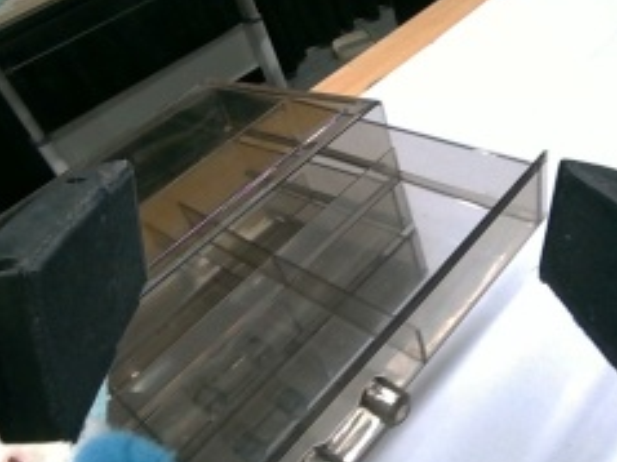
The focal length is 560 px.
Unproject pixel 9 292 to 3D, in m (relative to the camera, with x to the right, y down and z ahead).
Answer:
(-0.037, 0.008, 0.070)

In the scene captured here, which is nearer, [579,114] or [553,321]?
[553,321]

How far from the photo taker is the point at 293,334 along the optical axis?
0.232 metres

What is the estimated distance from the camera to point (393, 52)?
0.552m

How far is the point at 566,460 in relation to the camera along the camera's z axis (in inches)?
8.03

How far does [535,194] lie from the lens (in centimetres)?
19.4

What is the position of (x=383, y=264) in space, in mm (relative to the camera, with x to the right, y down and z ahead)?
(35, 16, 263)

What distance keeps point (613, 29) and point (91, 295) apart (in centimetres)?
47.2

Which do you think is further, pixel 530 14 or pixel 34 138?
pixel 34 138

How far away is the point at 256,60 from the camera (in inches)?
74.03

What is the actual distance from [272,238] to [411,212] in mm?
77

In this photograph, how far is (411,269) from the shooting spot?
0.282 m

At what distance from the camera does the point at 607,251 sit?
89 mm

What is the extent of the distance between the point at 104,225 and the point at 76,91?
1687 mm

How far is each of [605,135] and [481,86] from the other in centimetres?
11.6

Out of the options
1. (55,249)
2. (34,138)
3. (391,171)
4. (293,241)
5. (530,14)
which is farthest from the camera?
(34,138)

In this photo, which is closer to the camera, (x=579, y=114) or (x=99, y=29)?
(x=579, y=114)

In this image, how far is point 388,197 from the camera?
0.249 meters

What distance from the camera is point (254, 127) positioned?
1.010 feet

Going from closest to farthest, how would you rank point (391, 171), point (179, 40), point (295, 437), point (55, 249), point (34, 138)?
point (55, 249)
point (295, 437)
point (391, 171)
point (34, 138)
point (179, 40)

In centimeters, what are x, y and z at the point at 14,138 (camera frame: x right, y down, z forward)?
(-79.1, -25.0, 151.3)

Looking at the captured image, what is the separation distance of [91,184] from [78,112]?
1.693 m

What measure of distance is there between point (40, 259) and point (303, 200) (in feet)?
0.537
